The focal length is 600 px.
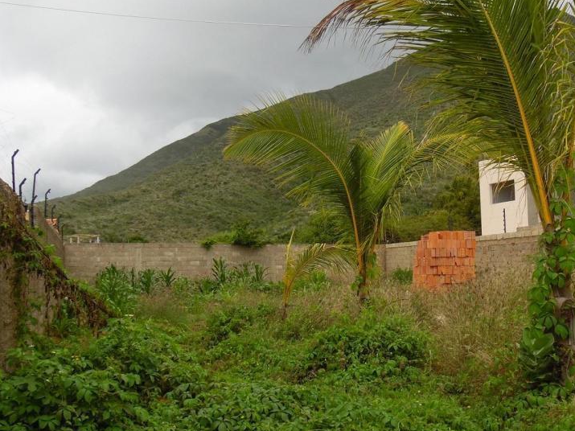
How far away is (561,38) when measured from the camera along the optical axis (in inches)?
182

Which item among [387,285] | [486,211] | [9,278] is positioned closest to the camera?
[9,278]

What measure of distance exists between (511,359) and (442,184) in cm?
3080

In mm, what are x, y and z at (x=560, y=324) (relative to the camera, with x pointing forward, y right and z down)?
(4412, 2054, 821)

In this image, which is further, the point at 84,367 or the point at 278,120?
the point at 278,120

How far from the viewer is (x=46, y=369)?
3676 millimetres

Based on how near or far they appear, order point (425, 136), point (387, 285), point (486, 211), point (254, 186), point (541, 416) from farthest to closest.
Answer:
1. point (254, 186)
2. point (486, 211)
3. point (387, 285)
4. point (425, 136)
5. point (541, 416)

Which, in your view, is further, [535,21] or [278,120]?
[278,120]

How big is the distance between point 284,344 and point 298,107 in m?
2.95

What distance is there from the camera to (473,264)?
10.9m

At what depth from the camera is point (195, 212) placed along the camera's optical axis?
112 ft

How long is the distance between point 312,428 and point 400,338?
8.79ft

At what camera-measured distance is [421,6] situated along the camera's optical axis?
4.67 meters

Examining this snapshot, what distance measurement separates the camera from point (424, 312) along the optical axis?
8.01m

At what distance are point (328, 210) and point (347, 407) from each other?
4.46 metres

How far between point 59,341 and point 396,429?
4381 mm

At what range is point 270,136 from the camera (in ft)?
24.6

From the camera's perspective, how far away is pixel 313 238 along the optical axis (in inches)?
884

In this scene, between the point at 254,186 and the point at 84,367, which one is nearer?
the point at 84,367

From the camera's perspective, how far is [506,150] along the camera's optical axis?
4952mm

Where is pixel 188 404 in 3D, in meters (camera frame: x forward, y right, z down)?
(4.36, -0.72, 1.38)

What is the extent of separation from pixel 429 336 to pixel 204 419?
321 centimetres

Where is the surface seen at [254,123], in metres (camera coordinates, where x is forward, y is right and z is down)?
(7.42, -0.40, -1.12)
